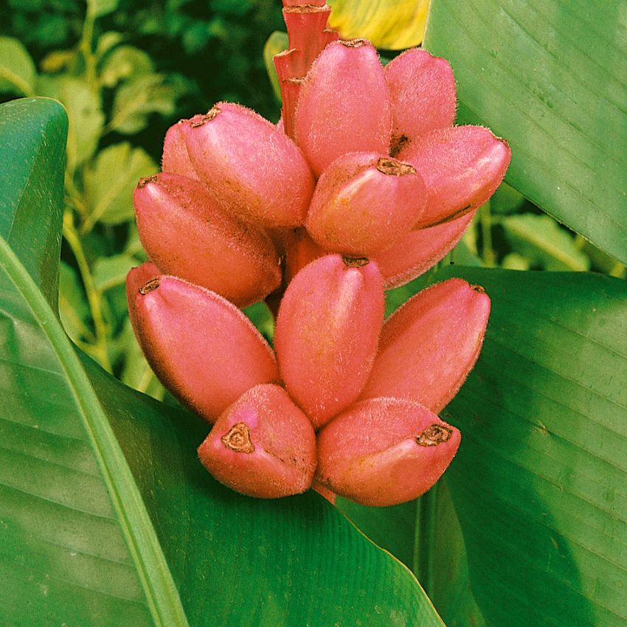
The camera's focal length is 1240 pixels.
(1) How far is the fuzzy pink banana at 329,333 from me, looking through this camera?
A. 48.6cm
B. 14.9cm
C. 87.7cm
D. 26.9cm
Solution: A
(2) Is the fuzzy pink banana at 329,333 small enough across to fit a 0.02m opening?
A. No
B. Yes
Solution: A
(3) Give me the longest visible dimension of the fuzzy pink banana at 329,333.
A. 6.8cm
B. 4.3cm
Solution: A
